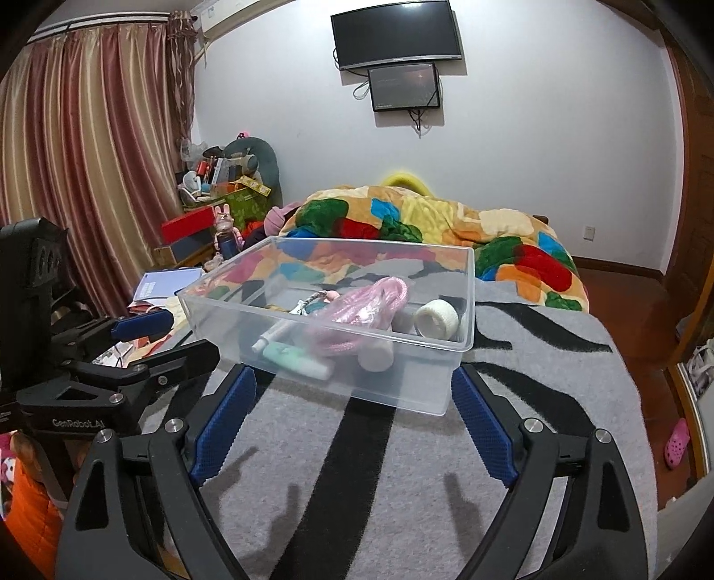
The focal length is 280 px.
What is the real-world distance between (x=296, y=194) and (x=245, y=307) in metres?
1.837

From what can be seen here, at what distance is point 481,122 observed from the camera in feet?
4.012

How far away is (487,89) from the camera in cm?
108.8

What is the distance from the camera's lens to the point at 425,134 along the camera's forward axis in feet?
4.537

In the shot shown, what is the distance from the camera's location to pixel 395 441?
6.53 inches

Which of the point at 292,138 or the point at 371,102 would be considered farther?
the point at 292,138

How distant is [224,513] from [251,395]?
0.105m

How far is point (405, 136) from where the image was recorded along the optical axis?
143.1 cm

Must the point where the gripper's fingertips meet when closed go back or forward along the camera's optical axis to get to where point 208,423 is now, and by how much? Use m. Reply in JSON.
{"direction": "back", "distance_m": 0.058}

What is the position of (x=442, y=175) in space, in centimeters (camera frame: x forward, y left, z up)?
(149.6, -55.5, 73.4)

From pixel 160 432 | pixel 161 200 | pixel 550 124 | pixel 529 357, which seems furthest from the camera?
pixel 161 200

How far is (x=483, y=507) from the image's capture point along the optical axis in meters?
0.111

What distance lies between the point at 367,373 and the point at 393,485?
7.8cm

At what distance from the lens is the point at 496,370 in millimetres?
206

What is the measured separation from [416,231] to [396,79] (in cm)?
108.5

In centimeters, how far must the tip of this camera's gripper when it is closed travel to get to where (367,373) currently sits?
5.6

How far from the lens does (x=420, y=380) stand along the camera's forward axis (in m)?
0.168

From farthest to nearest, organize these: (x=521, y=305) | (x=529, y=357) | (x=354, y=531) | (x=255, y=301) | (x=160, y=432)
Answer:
(x=255, y=301), (x=521, y=305), (x=529, y=357), (x=354, y=531), (x=160, y=432)

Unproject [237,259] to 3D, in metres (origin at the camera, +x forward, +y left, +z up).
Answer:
(0.296, 0.130, 0.042)

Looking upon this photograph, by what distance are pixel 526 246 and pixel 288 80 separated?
176.1 centimetres

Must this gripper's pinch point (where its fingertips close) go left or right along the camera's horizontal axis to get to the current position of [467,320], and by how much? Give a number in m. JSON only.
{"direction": "right", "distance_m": 0.072}

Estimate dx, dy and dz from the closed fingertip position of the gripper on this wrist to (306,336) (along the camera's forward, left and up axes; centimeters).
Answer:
(5.5, 3.1, 0.9)

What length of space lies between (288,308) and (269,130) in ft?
5.970

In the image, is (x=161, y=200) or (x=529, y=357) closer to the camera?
(x=529, y=357)

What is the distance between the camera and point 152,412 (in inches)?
7.56

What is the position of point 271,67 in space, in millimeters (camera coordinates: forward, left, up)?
(1340, 540, 1569)
